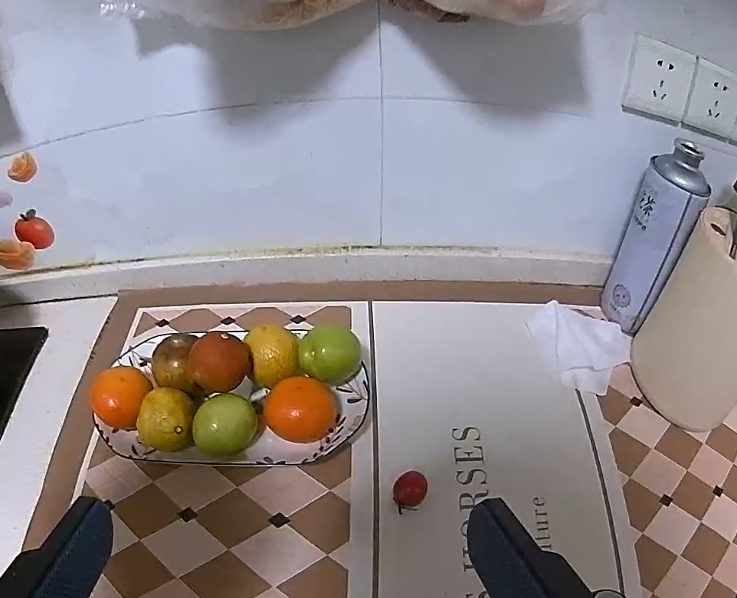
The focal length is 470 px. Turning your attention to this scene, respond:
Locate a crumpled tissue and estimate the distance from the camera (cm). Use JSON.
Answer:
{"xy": [575, 342], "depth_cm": 50.5}

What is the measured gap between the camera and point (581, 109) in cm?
44.3

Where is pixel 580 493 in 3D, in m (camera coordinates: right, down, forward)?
(0.205, 0.170, 0.387)

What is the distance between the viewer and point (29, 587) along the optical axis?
0.057 meters

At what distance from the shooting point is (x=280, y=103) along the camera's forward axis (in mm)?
438

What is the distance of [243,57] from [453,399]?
38.8cm

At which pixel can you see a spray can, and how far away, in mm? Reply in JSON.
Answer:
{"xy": [652, 235], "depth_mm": 457}

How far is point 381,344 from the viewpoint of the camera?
1.676ft

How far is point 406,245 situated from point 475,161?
13.5 cm

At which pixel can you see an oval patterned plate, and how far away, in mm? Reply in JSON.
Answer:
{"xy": [353, 423], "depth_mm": 411}

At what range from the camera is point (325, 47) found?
0.401 meters

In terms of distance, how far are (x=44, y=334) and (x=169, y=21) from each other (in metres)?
0.420

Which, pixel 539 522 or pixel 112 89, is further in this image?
pixel 112 89

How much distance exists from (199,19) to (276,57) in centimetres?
8.4

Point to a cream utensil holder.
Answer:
(709, 342)

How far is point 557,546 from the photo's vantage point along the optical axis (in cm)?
35.0

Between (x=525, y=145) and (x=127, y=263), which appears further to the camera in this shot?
(x=127, y=263)

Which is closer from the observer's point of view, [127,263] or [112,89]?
[112,89]

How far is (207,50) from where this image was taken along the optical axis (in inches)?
15.33

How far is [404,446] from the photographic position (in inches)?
16.60

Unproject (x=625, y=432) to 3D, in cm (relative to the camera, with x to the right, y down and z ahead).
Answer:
(27.6, 12.6, 43.5)
